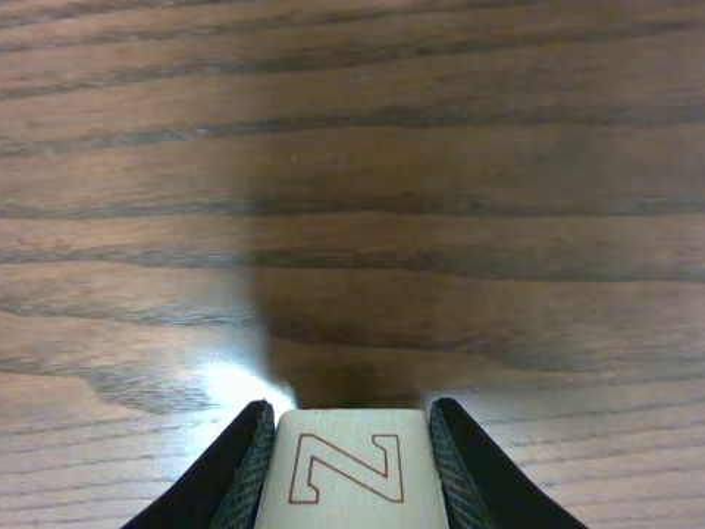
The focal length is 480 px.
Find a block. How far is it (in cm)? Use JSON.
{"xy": [351, 479], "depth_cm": 8.0}
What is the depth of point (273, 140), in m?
0.098
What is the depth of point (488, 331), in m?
0.103
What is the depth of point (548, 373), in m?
0.104
